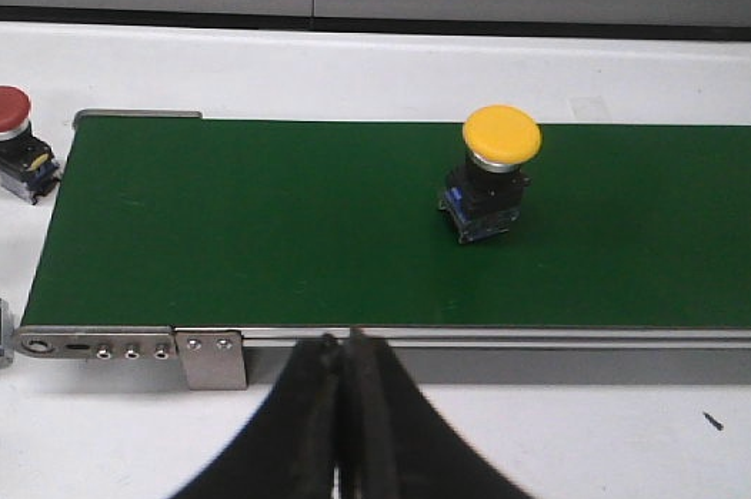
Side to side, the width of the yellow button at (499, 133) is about 37 millimetres.
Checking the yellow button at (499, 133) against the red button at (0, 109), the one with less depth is the yellow button.
